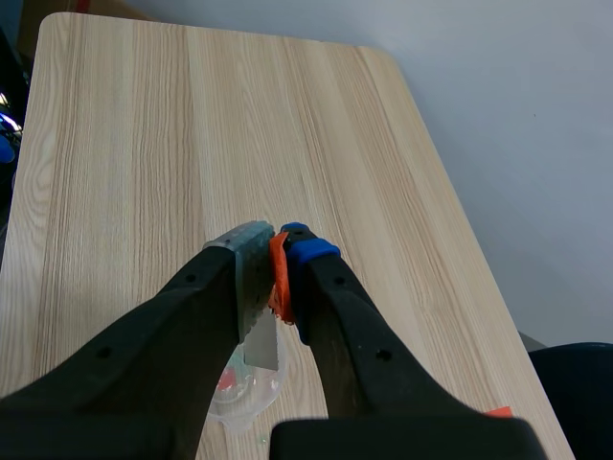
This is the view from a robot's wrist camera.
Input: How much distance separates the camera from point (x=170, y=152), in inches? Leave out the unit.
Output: 19.7
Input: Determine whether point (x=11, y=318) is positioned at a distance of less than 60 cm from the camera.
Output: Yes.
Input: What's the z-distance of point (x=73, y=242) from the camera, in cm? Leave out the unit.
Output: 40.9
